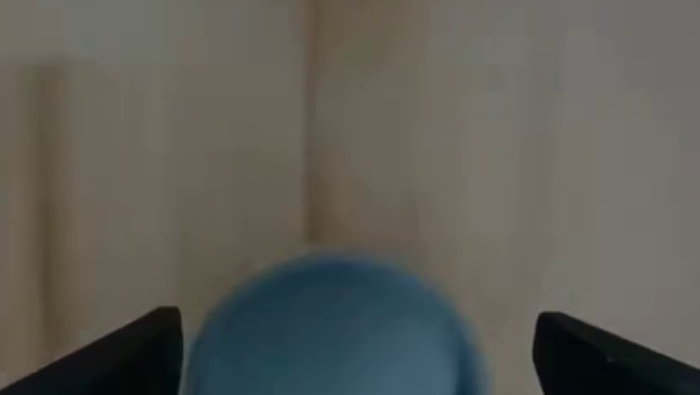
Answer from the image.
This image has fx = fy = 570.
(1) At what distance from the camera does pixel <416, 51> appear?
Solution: 17.4 centimeters
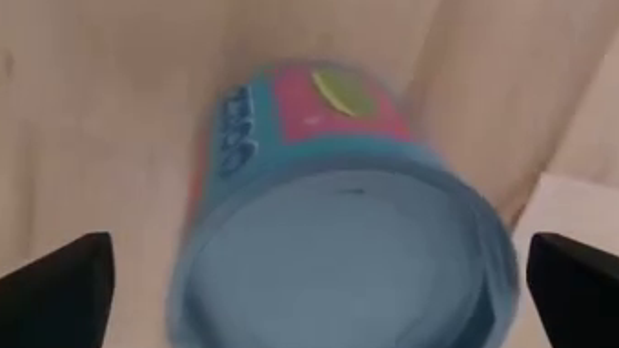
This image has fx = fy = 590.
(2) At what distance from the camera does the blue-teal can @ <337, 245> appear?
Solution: 10.7 centimeters
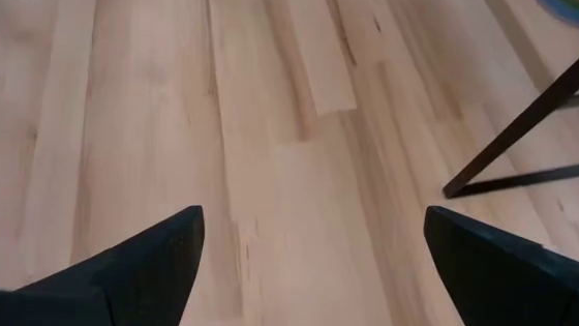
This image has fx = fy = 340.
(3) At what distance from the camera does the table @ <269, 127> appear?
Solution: 32.5 centimeters
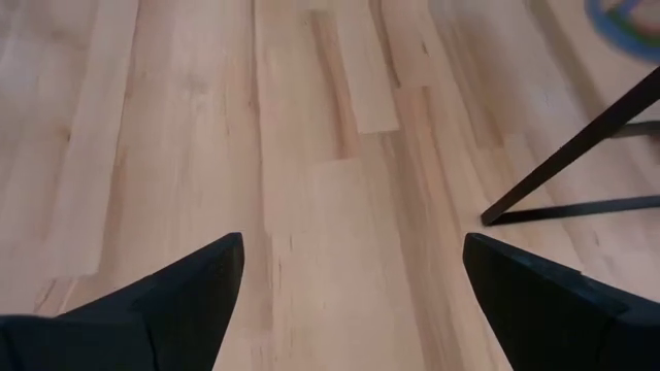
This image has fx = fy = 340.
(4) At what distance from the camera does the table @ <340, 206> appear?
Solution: 29.5 centimeters
